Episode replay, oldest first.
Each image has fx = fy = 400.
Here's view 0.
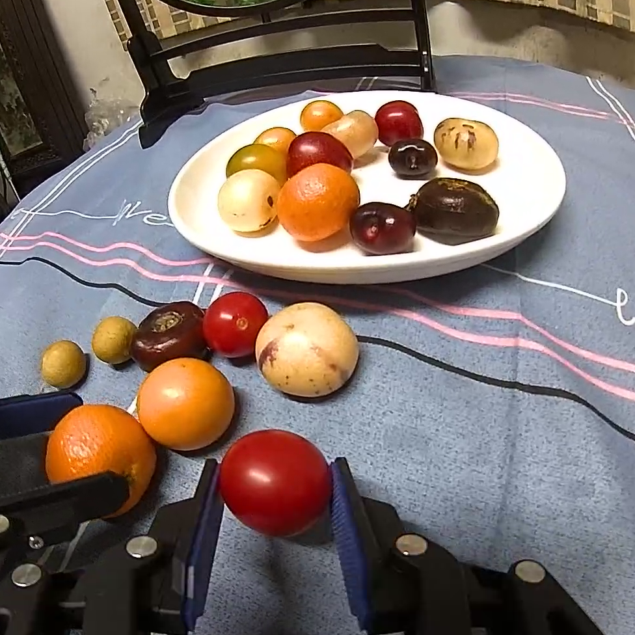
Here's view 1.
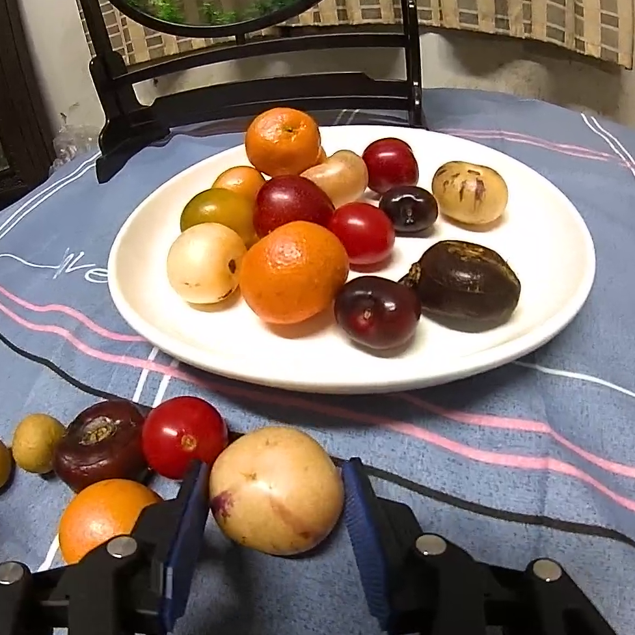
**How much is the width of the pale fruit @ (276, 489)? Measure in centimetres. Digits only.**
3.9

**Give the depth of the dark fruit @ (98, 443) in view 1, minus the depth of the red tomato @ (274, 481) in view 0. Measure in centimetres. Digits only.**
3.3

